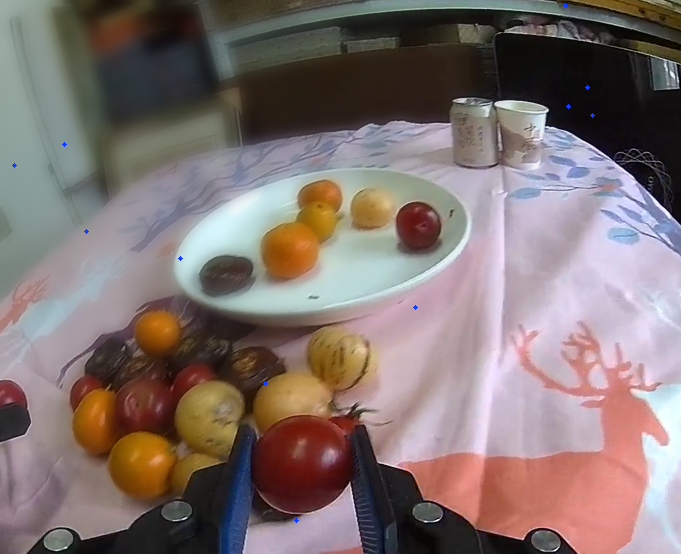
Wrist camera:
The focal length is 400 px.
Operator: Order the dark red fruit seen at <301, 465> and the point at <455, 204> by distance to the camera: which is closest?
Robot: dark red fruit seen at <301, 465>
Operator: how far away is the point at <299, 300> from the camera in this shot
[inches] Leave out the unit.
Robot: 11.6
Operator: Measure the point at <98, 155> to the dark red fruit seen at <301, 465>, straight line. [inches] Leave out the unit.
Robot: 70.8
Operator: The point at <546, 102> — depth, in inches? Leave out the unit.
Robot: 39.6
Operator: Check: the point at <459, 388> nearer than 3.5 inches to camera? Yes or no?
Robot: no
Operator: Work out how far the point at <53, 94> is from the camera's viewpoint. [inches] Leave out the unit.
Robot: 46.0
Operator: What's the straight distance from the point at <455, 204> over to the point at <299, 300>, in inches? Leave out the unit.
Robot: 6.5
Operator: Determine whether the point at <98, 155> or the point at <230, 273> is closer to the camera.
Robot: point at <230, 273>
